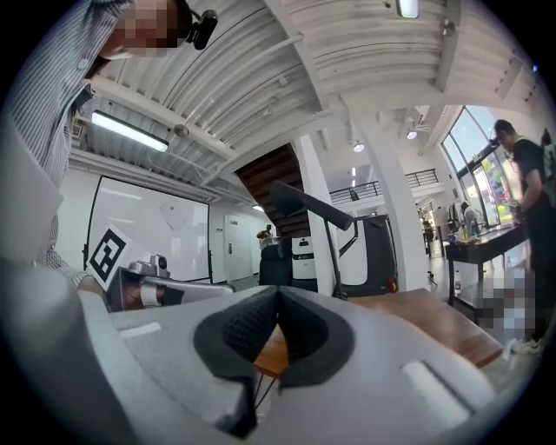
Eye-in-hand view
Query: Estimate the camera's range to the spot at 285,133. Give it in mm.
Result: Somewhere near 1659 mm.
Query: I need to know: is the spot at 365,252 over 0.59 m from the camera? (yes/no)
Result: yes
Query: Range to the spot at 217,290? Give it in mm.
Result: That's 131 mm.
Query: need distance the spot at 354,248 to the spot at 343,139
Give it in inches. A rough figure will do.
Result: It's about 230 in.
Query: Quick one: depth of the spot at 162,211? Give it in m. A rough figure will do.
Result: About 1.06 m from the camera.
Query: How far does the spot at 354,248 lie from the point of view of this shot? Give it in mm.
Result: Around 1434 mm.
